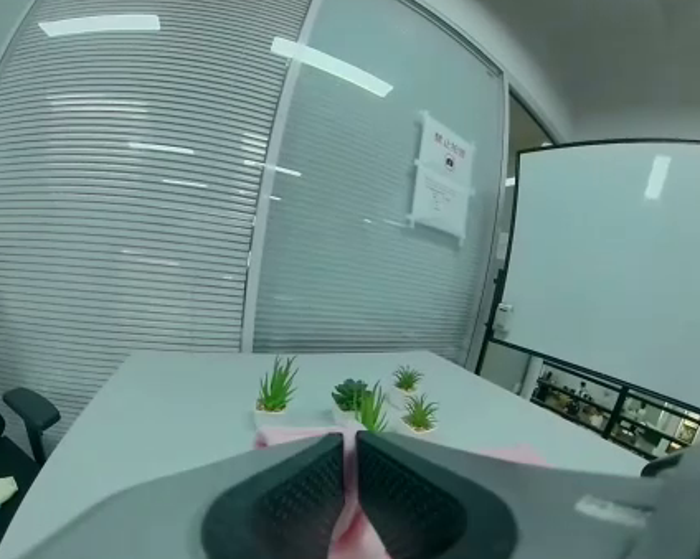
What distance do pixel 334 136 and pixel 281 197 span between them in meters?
0.282

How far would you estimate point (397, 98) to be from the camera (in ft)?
2.902

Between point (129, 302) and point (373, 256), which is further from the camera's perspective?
point (373, 256)

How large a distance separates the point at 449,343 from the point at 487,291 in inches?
13.64

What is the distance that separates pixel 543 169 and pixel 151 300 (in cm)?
153.1

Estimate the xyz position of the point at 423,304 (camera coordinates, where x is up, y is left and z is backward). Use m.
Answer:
(-0.102, -0.314, -1.039)

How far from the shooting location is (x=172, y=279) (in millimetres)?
616

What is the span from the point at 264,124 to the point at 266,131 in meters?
0.022

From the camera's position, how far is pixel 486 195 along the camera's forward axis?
3.805ft

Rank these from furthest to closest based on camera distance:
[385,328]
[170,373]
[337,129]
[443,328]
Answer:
1. [443,328]
2. [385,328]
3. [337,129]
4. [170,373]

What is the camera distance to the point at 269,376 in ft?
1.776

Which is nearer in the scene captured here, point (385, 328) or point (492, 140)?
point (385, 328)

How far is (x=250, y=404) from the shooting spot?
410 millimetres

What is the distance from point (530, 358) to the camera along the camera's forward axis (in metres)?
1.697

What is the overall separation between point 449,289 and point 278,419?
972mm

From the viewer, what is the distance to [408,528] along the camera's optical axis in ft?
0.199

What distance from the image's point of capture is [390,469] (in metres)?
0.078

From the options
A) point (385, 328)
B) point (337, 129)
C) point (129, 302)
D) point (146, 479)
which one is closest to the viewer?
point (146, 479)

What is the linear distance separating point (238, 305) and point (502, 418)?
77.1 cm

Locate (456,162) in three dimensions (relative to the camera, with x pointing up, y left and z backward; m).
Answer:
(0.526, -0.465, -1.029)

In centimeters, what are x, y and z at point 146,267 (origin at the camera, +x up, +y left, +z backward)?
(4.8, 56.4, -58.0)

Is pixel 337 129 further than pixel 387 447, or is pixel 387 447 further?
pixel 337 129

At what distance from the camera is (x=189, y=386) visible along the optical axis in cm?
42.0
